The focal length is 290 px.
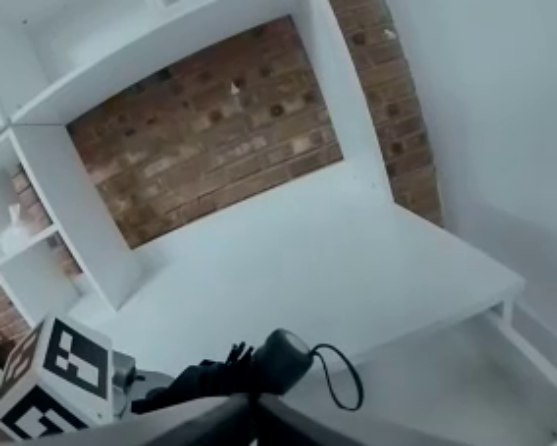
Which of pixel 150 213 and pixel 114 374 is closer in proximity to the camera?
pixel 114 374

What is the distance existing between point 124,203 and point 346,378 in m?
0.829

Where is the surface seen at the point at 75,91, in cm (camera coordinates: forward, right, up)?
(55.8, -45.0, 30.8)

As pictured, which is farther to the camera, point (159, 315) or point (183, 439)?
point (159, 315)

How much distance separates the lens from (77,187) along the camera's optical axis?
0.684 m

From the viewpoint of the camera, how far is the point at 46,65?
0.667 m

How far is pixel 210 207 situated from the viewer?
928 millimetres

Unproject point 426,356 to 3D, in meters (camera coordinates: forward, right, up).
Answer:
(0.395, 0.224, -0.194)

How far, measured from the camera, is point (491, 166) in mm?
684

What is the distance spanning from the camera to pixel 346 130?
2.366 ft

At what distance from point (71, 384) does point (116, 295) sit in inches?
24.10

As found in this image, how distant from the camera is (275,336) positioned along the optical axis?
0.216 m

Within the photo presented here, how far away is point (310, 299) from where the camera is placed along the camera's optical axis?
425 mm

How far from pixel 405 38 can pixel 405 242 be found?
27.75 inches

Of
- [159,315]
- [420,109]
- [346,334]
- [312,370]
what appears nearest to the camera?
[312,370]

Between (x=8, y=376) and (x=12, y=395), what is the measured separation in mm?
29

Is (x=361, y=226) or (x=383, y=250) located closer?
(x=383, y=250)

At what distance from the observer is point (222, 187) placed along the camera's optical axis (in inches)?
35.99

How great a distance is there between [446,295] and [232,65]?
80.0 centimetres

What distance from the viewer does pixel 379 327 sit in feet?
1.054

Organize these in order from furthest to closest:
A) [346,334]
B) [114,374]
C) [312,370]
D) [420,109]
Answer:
[420,109]
[346,334]
[312,370]
[114,374]

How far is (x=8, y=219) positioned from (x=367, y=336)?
970 mm

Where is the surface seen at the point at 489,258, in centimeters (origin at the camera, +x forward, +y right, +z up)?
(35.3, 28.1, -4.2)
